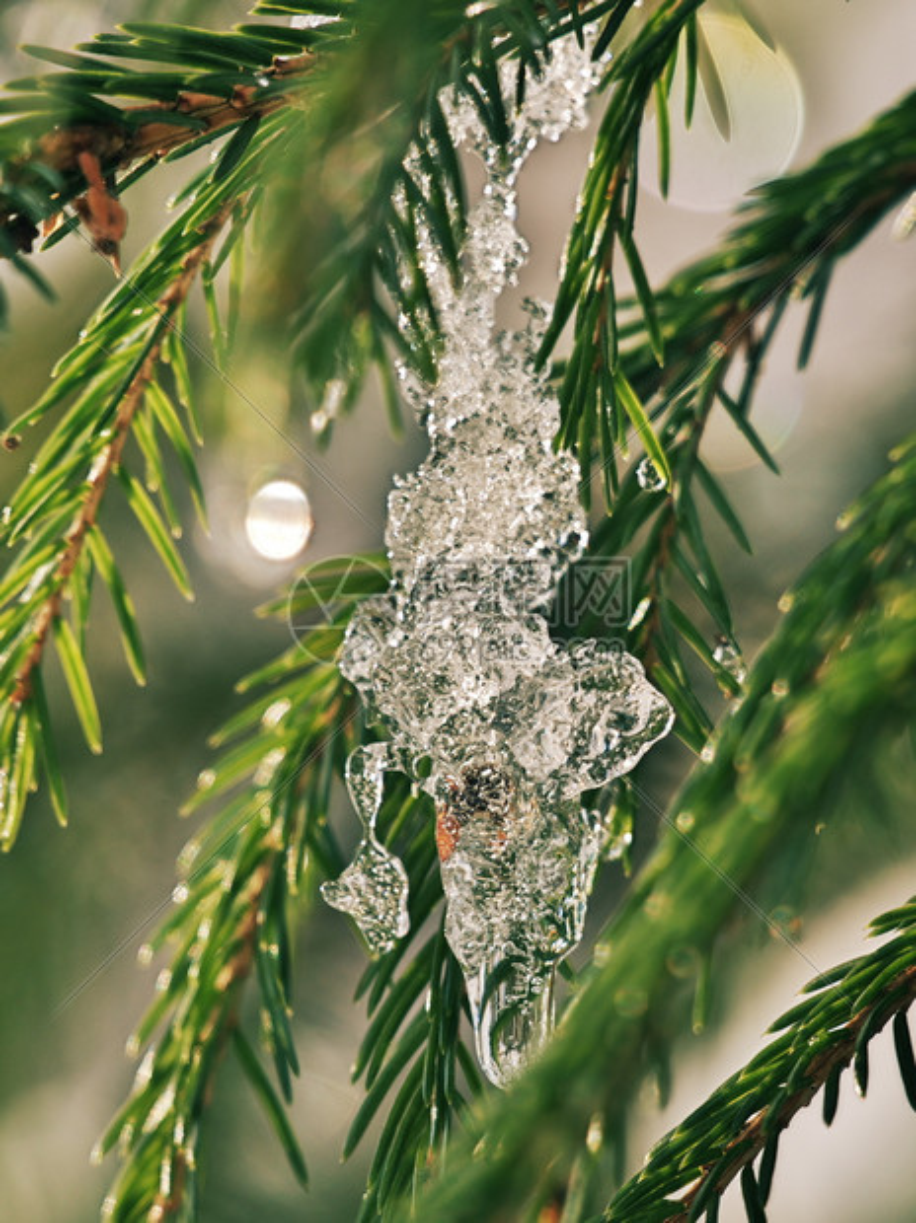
How wide is the clear ice crystal, so I know how far to open the claw (mm)? Answer: 31
Work out how long the clear ice crystal is. I need it in mm. Answer: 109
Estimate how far from the lens the clear ice crystal is. I need it in mm. Answer: 188
In the actual world, the spruce branch seen at x=109, y=460 is how far from the clear ice crystal seen at x=496, y=640 (mm)? Answer: 47
